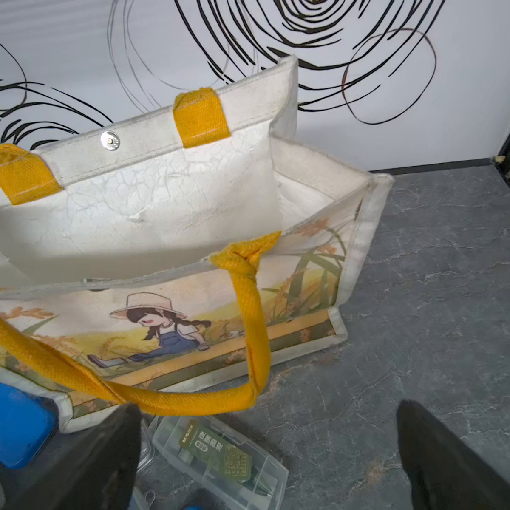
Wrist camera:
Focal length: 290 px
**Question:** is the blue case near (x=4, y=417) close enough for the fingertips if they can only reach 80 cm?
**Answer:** yes

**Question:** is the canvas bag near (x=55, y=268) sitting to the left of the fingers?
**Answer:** yes

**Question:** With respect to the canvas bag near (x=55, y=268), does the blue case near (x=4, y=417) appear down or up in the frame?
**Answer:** down

